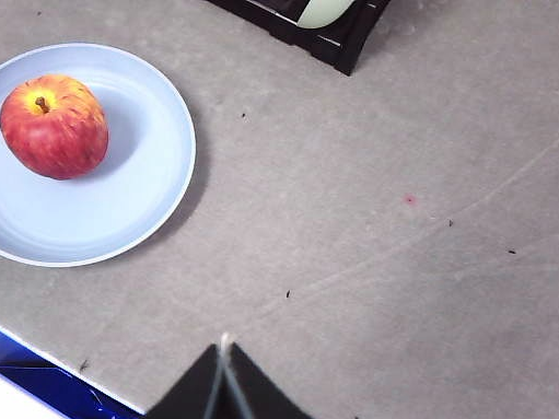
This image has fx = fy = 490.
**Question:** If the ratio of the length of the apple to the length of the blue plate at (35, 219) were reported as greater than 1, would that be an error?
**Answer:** Yes.

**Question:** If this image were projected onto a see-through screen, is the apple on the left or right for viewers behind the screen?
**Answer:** Right.

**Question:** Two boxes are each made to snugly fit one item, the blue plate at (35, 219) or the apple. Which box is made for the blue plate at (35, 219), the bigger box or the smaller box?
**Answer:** The bigger box.

